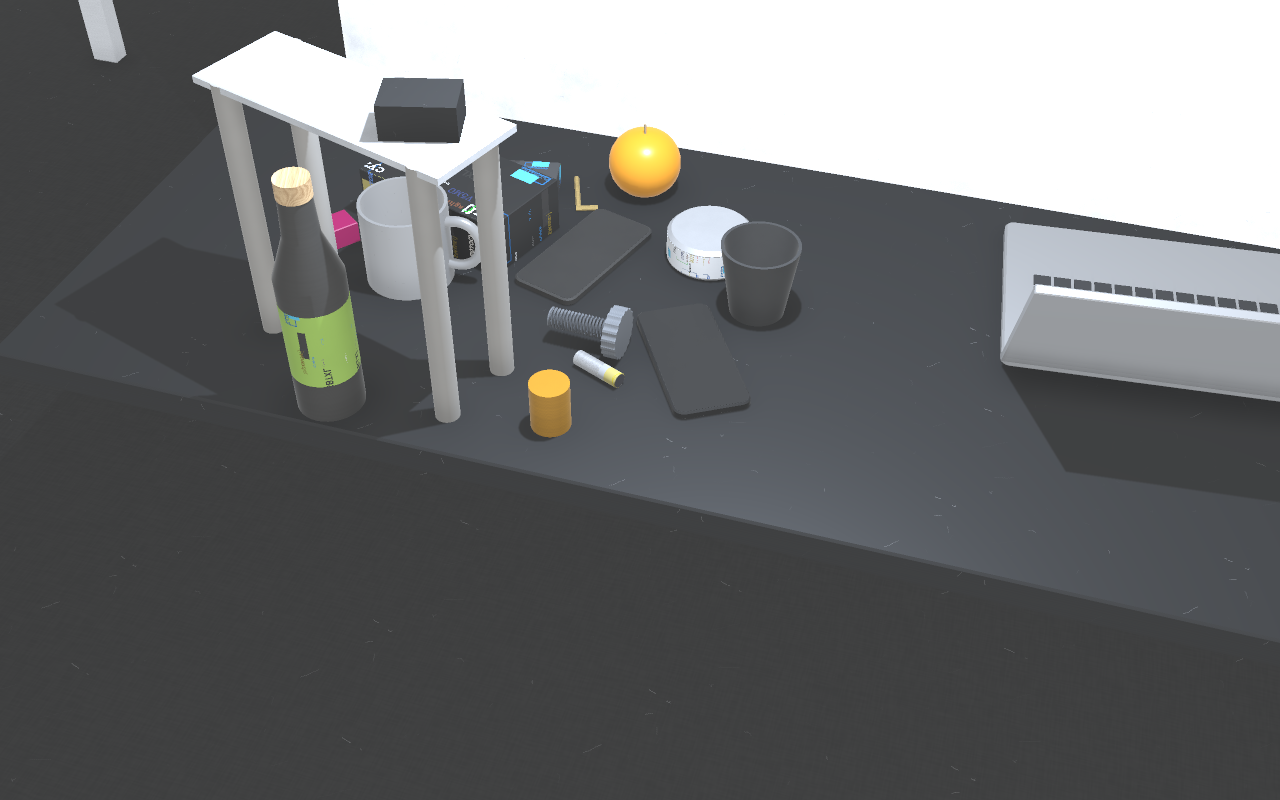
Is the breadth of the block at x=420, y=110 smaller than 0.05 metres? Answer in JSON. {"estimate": false}
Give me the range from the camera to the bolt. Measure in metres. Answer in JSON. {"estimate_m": 1.30}
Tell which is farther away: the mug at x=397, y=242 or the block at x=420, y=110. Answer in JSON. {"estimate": "mug"}
